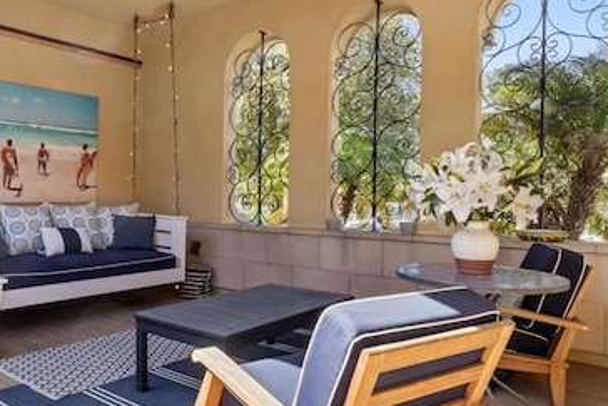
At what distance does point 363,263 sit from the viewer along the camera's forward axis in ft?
14.9

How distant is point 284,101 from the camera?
5169mm

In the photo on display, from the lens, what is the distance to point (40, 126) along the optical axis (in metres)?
4.92

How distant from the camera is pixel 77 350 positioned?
11.3 ft

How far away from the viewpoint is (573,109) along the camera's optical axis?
13.0 feet

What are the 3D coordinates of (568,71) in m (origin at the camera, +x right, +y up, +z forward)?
(1.80, 0.92, 3.95)

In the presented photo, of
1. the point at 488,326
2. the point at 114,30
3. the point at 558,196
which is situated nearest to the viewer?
the point at 488,326

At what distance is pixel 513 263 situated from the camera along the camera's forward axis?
3.97m

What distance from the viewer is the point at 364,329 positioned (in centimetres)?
131

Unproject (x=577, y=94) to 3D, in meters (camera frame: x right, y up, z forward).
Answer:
(1.85, 0.76, 3.94)

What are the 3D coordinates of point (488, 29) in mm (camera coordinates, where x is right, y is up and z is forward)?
(1357, 1314, 4179)

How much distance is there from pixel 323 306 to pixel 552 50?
8.14 feet

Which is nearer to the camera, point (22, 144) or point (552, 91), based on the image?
point (552, 91)

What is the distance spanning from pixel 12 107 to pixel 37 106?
0.88ft

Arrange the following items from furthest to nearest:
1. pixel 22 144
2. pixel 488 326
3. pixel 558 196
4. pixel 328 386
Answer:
pixel 22 144, pixel 558 196, pixel 488 326, pixel 328 386

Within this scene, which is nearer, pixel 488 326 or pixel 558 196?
pixel 488 326

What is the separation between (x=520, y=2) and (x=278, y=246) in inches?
109

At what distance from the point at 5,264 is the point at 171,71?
302cm

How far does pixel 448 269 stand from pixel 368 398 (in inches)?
72.1

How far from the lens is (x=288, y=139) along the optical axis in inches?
201

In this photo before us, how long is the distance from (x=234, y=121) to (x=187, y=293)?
187 cm

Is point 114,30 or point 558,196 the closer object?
point 558,196

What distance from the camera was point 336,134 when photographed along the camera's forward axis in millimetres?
4867
